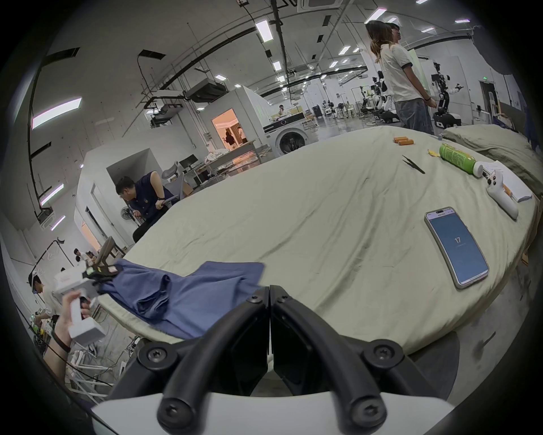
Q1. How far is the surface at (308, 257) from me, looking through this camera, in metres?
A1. 0.28 m

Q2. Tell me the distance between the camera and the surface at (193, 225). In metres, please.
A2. 0.67 m

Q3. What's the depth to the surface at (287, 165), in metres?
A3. 0.81 m

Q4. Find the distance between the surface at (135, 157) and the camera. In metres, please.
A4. 4.04 m

